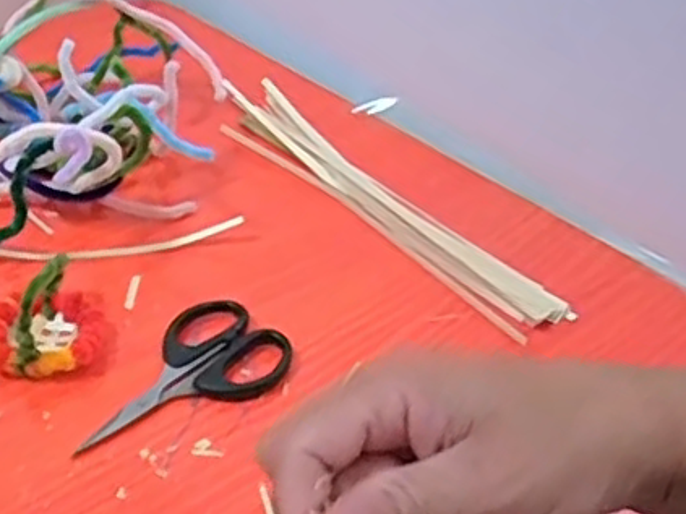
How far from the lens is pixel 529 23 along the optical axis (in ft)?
2.209

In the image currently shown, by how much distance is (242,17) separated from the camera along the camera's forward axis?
0.804 m

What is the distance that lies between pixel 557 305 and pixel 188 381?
0.202 meters

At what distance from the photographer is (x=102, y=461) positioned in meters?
0.399

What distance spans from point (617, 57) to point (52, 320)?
405 mm

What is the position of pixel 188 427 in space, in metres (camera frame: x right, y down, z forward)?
(-0.070, 0.077, 0.420)

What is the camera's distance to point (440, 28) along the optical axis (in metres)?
0.724

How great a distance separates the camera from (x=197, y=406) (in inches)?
16.89

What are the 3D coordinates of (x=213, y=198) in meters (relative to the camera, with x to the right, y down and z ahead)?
(-0.079, -0.035, 0.560)

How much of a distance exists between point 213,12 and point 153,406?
1.577ft

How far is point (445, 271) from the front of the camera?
0.527 metres

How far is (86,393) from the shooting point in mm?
429

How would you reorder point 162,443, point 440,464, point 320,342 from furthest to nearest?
point 320,342 → point 162,443 → point 440,464

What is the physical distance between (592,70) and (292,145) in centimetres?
22.5

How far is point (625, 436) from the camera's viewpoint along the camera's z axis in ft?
0.931

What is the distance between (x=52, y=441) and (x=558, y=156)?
49.0 cm

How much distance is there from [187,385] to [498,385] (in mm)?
188

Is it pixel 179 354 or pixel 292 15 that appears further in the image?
pixel 292 15

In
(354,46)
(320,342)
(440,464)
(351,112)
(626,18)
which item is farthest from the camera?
(354,46)

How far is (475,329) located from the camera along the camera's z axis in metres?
0.498

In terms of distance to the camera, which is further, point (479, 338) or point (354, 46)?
point (354, 46)

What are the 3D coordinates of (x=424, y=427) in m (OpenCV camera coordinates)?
(0.024, 0.051, 0.286)
